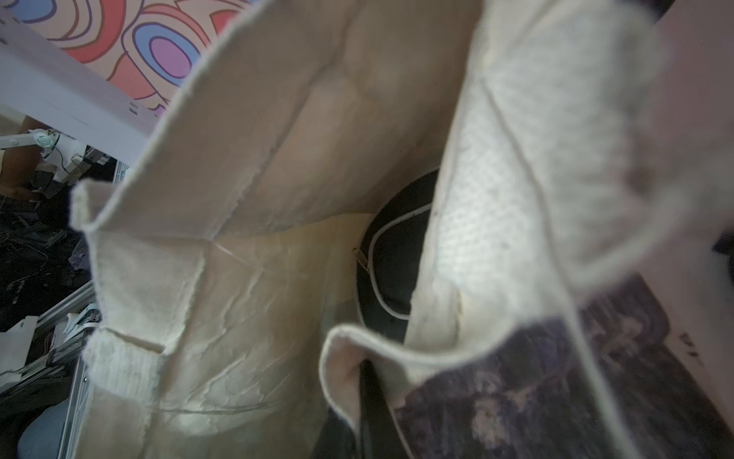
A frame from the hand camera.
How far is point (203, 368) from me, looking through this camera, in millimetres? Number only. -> 134
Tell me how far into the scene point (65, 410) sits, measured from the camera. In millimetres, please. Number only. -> 526
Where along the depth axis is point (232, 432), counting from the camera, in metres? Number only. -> 0.150
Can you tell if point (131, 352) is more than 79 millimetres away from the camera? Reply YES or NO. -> YES.
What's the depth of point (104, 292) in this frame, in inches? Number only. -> 3.9
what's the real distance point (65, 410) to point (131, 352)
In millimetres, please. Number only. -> 708
